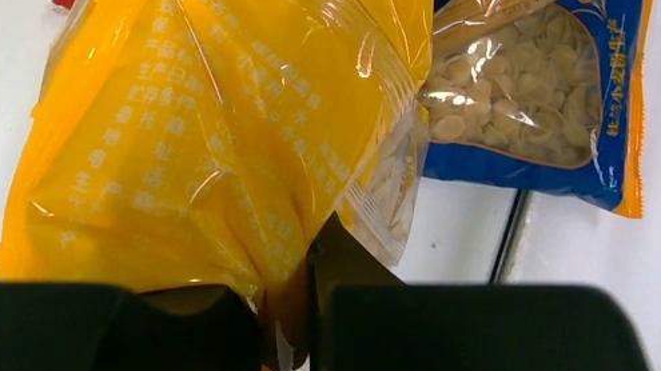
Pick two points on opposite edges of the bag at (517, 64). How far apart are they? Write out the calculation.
Real span ≈ 13.0 cm
Opposite edges: (445, 58), (641, 75)
Span in the image = sqrt((641 - 445)^2 + (75 - 58)^2) = 197 px
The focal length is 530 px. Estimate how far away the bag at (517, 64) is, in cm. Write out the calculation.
Distance from the camera = focal length * real span / span in the image = 530 * 13.0 / 197 = 35.0 cm
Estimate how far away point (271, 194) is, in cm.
9.2
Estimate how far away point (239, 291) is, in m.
0.075
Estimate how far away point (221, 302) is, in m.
0.066
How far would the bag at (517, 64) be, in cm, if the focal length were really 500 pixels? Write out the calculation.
Distance from the camera = focal length * real span / span in the image = 500 * 13.0 / 197 = 33.0 cm
